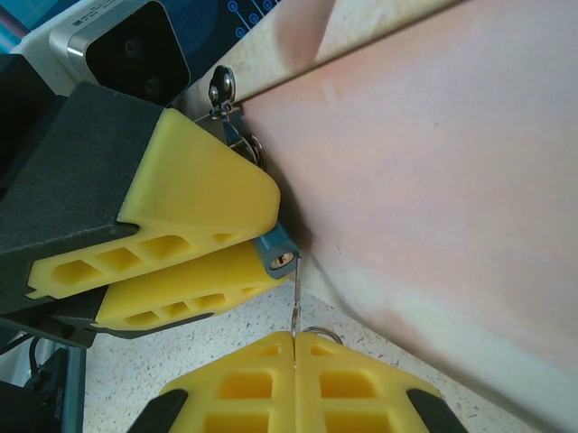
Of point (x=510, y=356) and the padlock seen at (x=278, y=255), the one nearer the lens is point (x=510, y=356).
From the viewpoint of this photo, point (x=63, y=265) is eighty-eight millimetres away.
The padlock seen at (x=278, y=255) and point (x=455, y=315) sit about forty-eight millimetres from each other.
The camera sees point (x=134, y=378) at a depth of three hundred thirty-seven millimetres.
